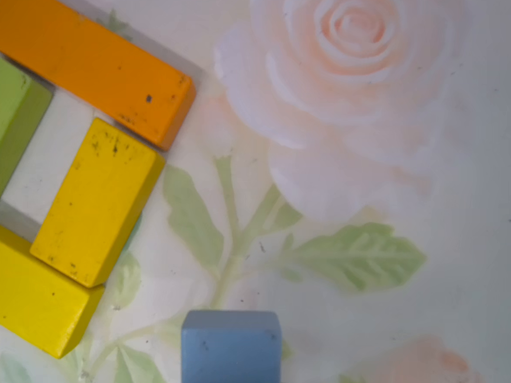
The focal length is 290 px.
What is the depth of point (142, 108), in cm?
11.5
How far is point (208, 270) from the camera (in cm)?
13.3
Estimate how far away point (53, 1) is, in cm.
11.7
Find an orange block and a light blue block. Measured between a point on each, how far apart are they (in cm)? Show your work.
Orange block: at (39, 32), depth ~ 11.7 cm
Light blue block: at (226, 336), depth ~ 7.6 cm
Offset across the image ~ 12.6 cm
Depth offset = 11.7 - 7.6 = 4.1 cm
Distance = sqrt(offset across the image**2 + depth offset**2) = sqrt(12.6**2 + 4.1**2) = 13.3 cm
